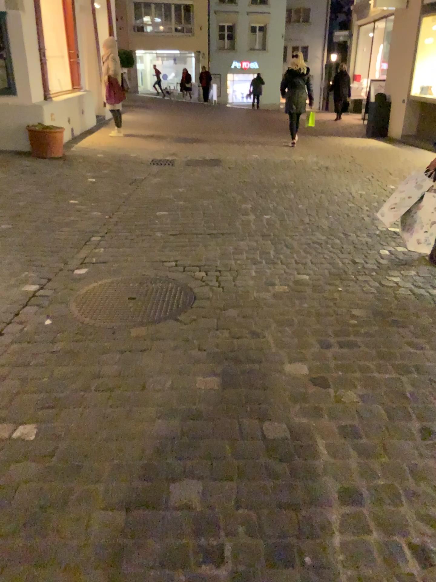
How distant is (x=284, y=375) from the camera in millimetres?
2162

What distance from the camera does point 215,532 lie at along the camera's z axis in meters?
1.42

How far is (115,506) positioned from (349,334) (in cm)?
146

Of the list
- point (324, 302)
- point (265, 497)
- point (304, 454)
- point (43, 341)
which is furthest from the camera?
point (324, 302)

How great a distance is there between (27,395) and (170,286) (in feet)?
4.00

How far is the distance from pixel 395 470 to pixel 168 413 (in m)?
0.85

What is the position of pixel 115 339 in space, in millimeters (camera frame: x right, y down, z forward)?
(-513, 274, 2457)

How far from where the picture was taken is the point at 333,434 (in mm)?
1815

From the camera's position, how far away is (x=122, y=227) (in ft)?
13.7

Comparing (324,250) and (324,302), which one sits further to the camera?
(324,250)

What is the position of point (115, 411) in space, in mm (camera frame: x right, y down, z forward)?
(-404, 505, 1935)

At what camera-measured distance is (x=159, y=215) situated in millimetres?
4496

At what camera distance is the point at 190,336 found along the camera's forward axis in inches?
97.5

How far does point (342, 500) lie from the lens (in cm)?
153

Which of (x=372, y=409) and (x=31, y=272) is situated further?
(x=31, y=272)

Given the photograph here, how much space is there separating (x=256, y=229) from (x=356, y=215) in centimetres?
113

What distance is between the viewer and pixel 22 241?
3793mm

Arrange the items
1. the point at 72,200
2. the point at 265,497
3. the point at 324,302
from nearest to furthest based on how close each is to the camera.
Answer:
the point at 265,497 < the point at 324,302 < the point at 72,200

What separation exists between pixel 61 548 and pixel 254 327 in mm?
1437

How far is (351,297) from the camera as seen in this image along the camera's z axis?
9.45ft

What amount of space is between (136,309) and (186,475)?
1.29 meters

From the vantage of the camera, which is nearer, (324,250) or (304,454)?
(304,454)

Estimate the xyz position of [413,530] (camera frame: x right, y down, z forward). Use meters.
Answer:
(0.58, 0.72, 1.42)
